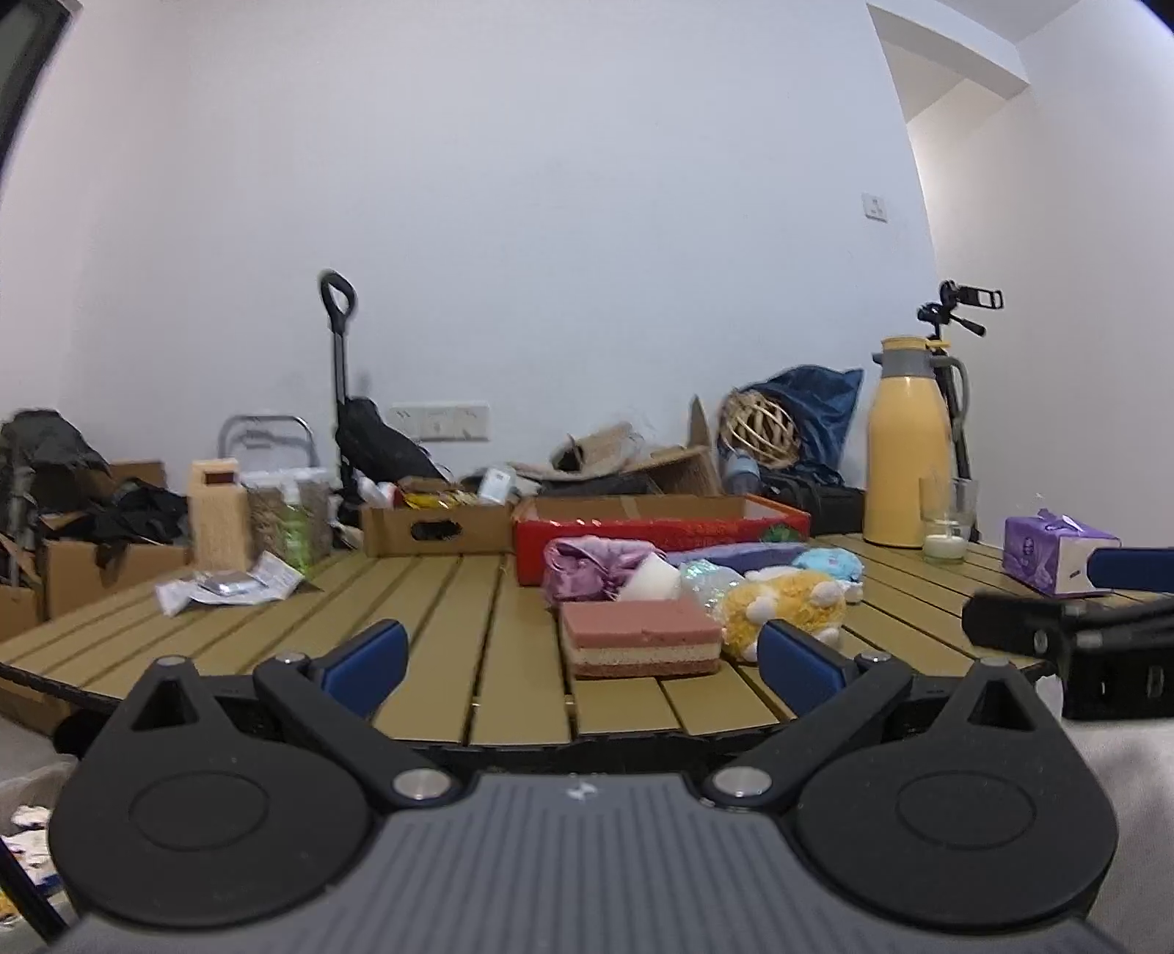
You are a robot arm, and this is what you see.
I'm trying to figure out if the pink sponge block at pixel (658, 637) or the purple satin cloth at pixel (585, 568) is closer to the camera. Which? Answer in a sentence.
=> Comparing how far the pink sponge block at pixel (658, 637) and the purple satin cloth at pixel (585, 568) are from the camera, the nearer is the pink sponge block.
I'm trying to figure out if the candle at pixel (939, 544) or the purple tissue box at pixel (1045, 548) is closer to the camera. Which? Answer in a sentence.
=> Comparing how far the candle at pixel (939, 544) and the purple tissue box at pixel (1045, 548) are from the camera, the nearer is the purple tissue box.
